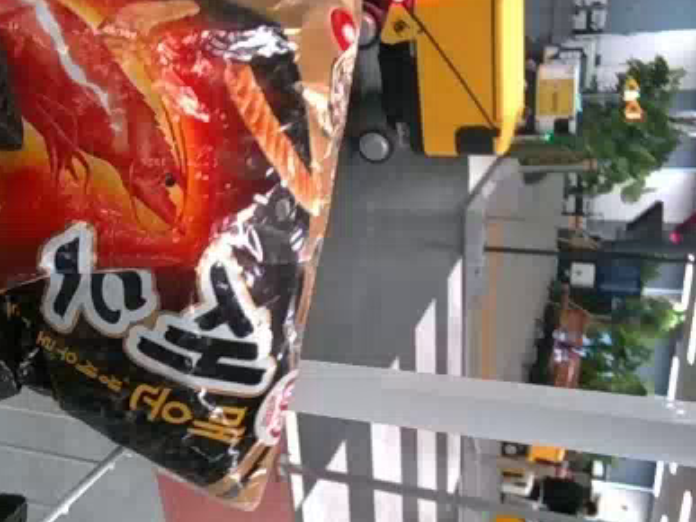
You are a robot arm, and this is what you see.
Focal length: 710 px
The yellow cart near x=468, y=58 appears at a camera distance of 298 centimeters.
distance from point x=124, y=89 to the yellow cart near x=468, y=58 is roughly 296 centimeters
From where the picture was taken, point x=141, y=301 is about 18 centimeters away.
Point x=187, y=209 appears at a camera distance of 18 centimeters.
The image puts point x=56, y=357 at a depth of 20 centimeters.
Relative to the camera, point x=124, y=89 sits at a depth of 18 centimeters.
